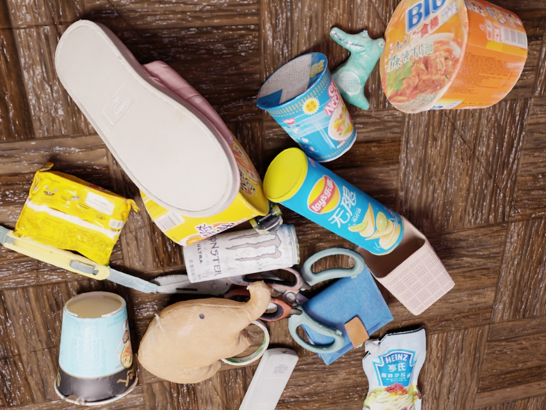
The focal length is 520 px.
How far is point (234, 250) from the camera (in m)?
0.66
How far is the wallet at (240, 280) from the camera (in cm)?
73.9
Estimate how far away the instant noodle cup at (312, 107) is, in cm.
64.8
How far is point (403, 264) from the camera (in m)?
0.73
